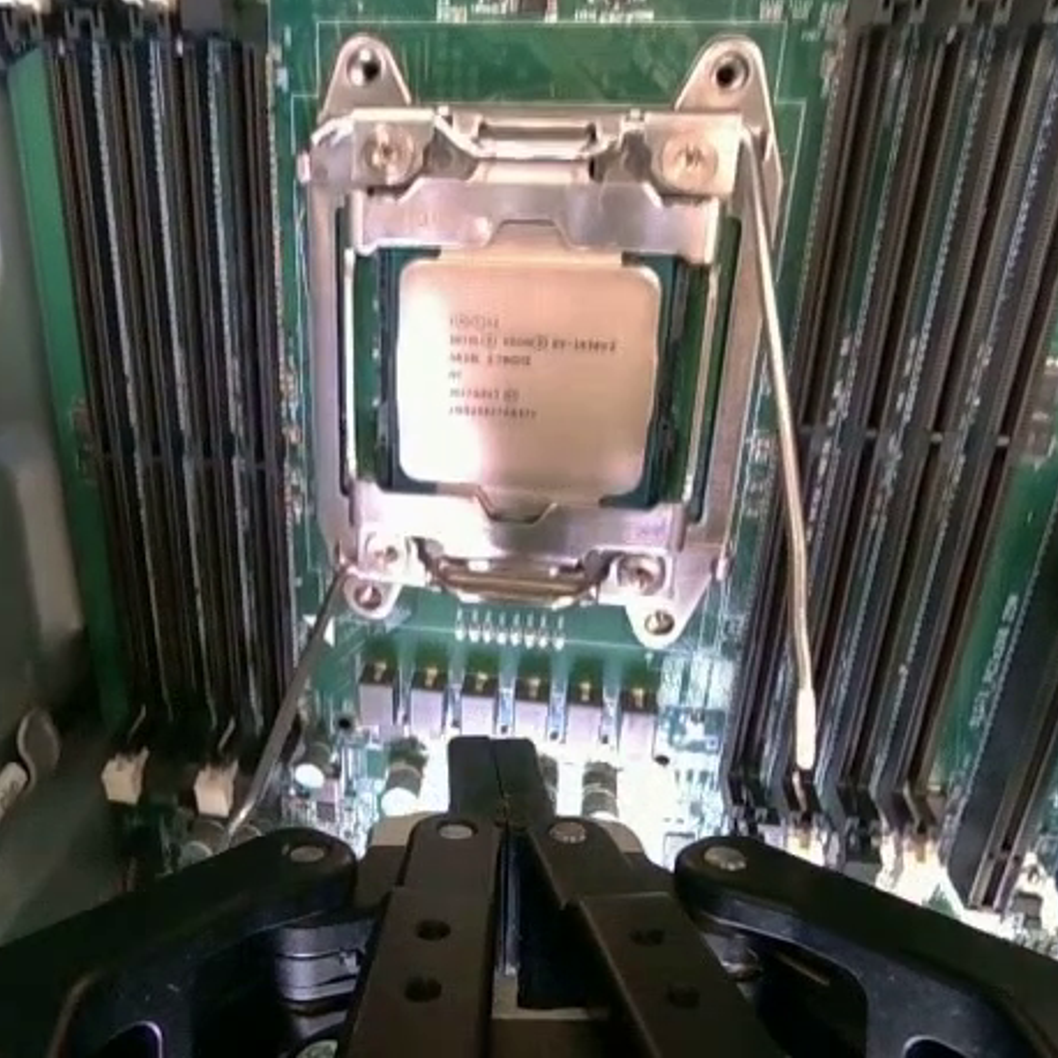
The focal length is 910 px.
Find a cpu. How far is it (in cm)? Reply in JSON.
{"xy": [523, 375], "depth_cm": 15.3}
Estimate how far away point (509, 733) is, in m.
0.185
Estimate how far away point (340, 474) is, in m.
0.173
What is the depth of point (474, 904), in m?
0.091
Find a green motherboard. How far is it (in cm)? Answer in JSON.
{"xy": [576, 21], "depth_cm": 13.9}
